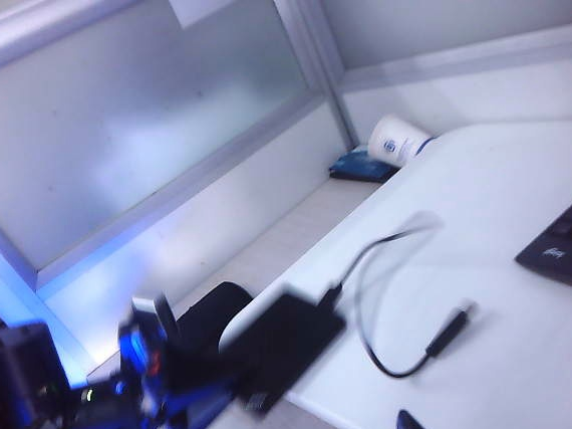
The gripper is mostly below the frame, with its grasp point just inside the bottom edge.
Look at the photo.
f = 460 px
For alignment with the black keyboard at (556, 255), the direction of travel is right.
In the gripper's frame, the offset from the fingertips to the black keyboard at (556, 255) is 8.9 inches to the right, 4.5 inches down and 9.4 inches forward.
